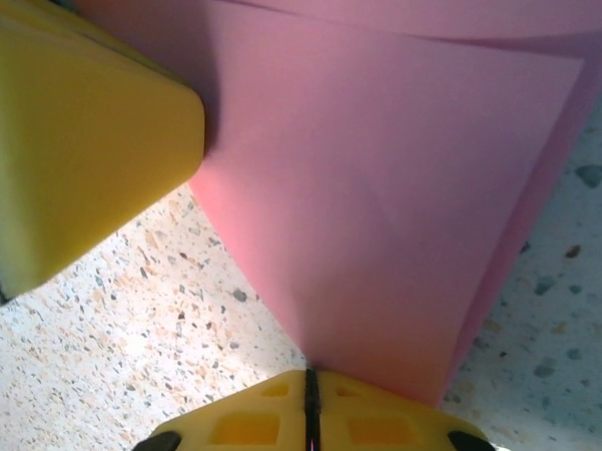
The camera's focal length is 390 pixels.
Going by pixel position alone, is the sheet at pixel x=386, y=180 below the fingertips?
No
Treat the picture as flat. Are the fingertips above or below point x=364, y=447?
Above
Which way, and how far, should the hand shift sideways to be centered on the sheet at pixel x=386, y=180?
Right by 0.5 inches
